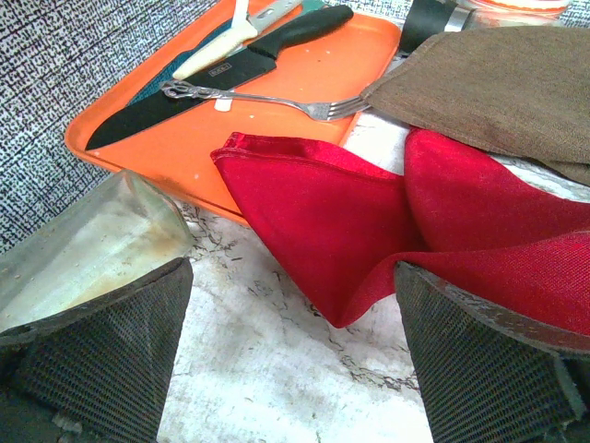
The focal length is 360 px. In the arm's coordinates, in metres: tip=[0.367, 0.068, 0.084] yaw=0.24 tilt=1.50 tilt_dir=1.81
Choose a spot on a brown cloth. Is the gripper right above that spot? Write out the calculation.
Brown cloth: at (501, 89)
Spot straight below the gripper: (283, 333)
Offset right in the picture ≈ 0.160 m
Offset up in the picture ≈ 0.164 m
Picture right, in the arm's axes = (cos(yaw), sin(yaw)) = (cos(0.24), sin(0.24)) = (0.971, 0.238)
Picture up, in the arm's axes = (-sin(yaw), cos(yaw)) = (-0.238, 0.971)
Move = offset right · picture right + offset up · picture up = 0.160 · (0.971, 0.238) + 0.164 · (-0.238, 0.971) = (0.116, 0.197) m
New position = tip + move = (0.367, 0.068) + (0.116, 0.197) = (0.483, 0.265) m
Length of the move = √(0.116² + 0.197²) = 0.229 m
Lined up (within 0.02 m)? 0.229 ≥ 0.02, so no
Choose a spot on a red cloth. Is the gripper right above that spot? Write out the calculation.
Red cloth: at (336, 217)
Spot straight below the gripper: (283, 333)
Offset right in the picture ≈ 0.034 m
Offset up in the picture ≈ 0.073 m
Picture right, in the arm's axes = (cos(yaw), sin(yaw)) = (cos(0.24), sin(0.24)) = (0.971, 0.238)
Picture up, in the arm's axes = (-sin(yaw), cos(yaw)) = (-0.238, 0.971)
Move = offset right · picture right + offset up · picture up = 0.034 · (0.971, 0.238) + 0.073 · (-0.238, 0.971) = (0.016, 0.079) m
New position = tip + move = (0.367, 0.068) + (0.016, 0.079) = (0.383, 0.147) m
Length of the move = √(0.016² + 0.079²) = 0.081 m
Lined up (within 0.02 m)? 0.081 ≥ 0.02, so no
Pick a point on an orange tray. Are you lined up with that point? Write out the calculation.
Orange tray: at (330, 68)
Spot straight below the gripper: (283, 333)
Offset right in the picture ≈ 0.042 m
Offset up in the picture ≈ 0.269 m
Picture right, in the arm's axes = (cos(yaw), sin(yaw)) = (cos(0.24), sin(0.24)) = (0.971, 0.238)
Picture up, in the arm's axes = (-sin(yaw), cos(yaw)) = (-0.238, 0.971)
Move = offset right · picture right + offset up · picture up = 0.042 · (0.971, 0.238) + 0.269 · (-0.238, 0.971) = (-0.023, 0.271) m
New position = tip + move = (0.367, 0.068) + (-0.023, 0.271) = (0.344, 0.339) m
Length of the move = √((-0.023)² + 0.271²) = 0.272 m
Lined up (within 0.02 m)? 0.272 ≥ 0.02, so no
